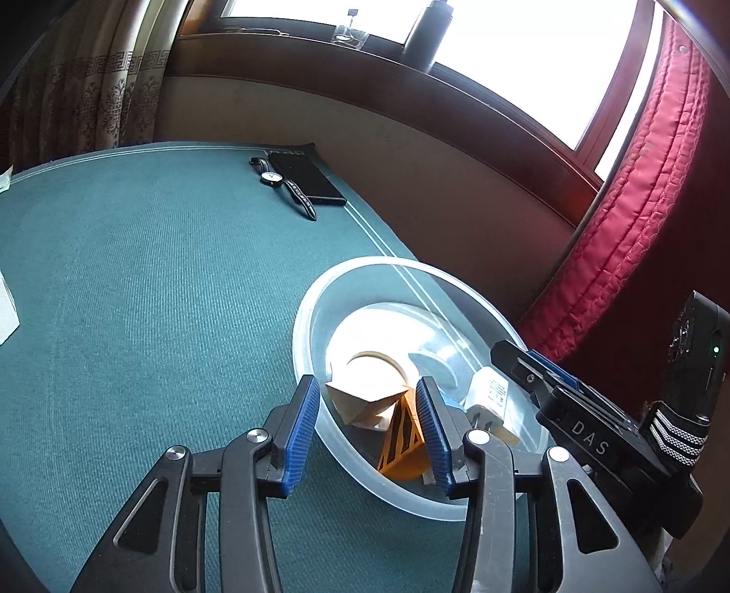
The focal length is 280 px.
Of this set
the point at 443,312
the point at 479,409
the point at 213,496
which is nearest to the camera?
the point at 213,496

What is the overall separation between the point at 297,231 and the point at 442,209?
374 mm

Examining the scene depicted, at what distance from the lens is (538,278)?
615 mm

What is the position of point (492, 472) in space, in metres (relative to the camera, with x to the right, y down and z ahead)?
(0.034, 0.044, 0.060)

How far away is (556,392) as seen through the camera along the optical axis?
101 millimetres

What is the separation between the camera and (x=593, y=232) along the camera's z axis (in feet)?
1.282

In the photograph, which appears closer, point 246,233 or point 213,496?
point 213,496

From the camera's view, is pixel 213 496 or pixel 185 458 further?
pixel 213 496

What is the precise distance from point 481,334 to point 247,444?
273 mm

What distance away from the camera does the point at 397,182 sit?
52.8 centimetres

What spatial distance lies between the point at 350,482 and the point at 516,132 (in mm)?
610

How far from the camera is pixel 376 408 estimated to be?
14.6 cm

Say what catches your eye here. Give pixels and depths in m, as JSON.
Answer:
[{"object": "tan wooden block", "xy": [361, 404], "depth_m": 0.138}, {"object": "green counter", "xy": [137, 297], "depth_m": 0.161}, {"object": "orange block", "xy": [404, 445], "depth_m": 0.134}]

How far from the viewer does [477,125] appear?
0.424m

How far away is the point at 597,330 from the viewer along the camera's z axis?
1.166 feet

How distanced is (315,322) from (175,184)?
27.7 cm

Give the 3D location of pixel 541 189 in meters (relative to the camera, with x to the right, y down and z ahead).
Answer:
(0.380, -0.258, 0.479)

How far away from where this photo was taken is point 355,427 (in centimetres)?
15.6
